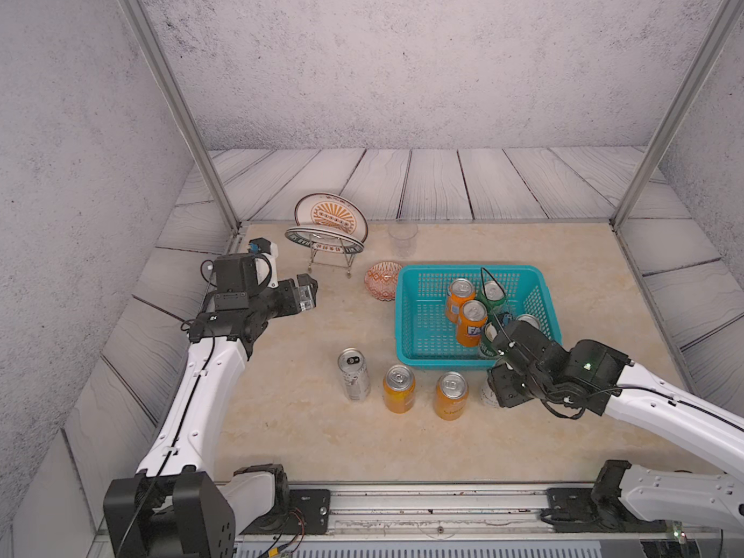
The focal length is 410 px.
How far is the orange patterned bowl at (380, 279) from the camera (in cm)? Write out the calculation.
Edge pixels: (377, 298), (384, 260)
Physical size ≈ 10.3 cm
Size in pixels = √((384 - 377)² + (298 - 260)²) = 39 px
Distance = focal length × physical size / size in pixels = 410 × 10.3 / 39 = 108.3 cm
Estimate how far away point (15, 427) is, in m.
0.571
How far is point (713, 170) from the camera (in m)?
0.891
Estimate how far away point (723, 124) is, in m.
0.857
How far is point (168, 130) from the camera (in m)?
0.950
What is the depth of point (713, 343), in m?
0.903
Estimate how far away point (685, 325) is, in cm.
98.6
